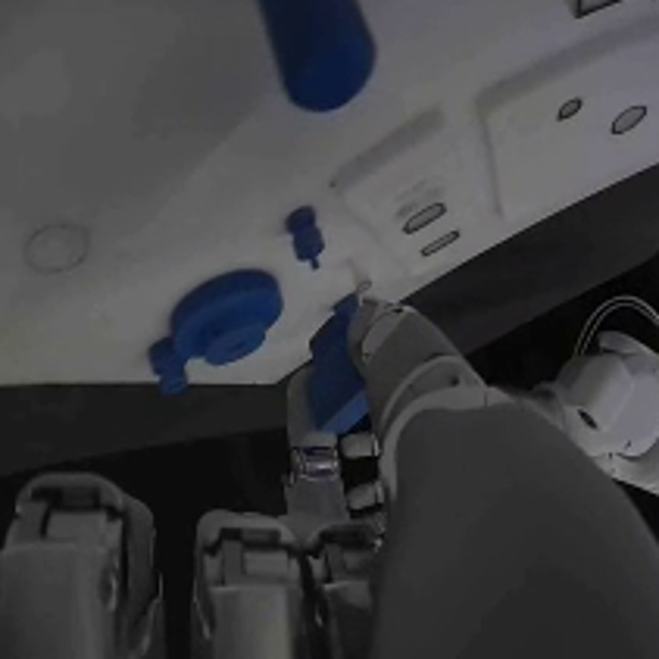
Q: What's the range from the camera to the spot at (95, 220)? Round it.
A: 0.14 metres
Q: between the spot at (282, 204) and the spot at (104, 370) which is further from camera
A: The spot at (104, 370)
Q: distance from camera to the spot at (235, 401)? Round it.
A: 0.41 metres
